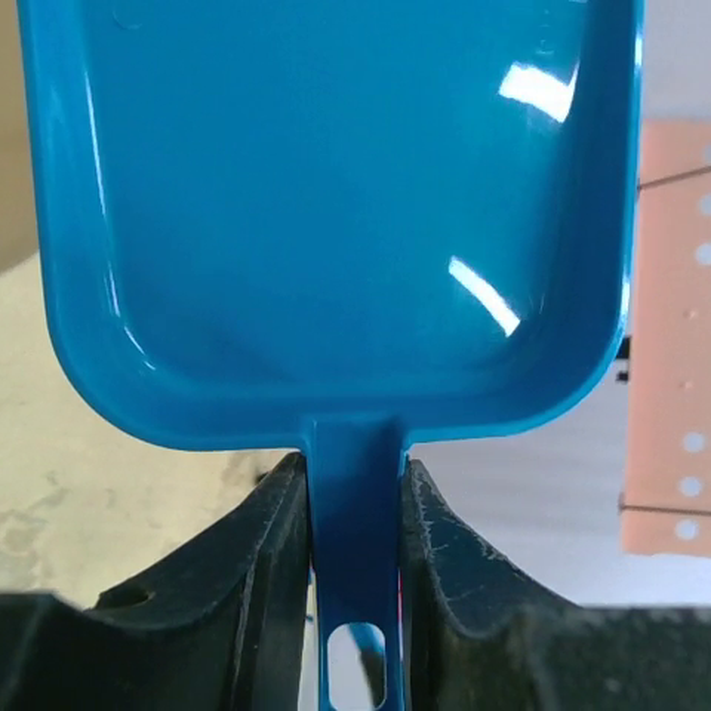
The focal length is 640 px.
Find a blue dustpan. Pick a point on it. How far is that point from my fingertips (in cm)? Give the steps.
Where the fingertips would meet: at (354, 465), depth: about 14.8 cm
Blue dustpan: at (338, 171), depth: about 13.9 cm
Forward = object depth - fingertip depth = 13.9 - 14.8 = -0.9 cm
Right of the fingertips: about -0.3 cm
Down from the fingertips: about -6.6 cm
Straight-line distance = sqrt(forward^2 + right^2 + down^2) = sqrt((-0.9)^2 + (-0.3)^2 + (-6.6)^2) = 6.7 cm
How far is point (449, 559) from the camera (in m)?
0.084
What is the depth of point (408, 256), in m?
0.144
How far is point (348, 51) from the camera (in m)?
0.136
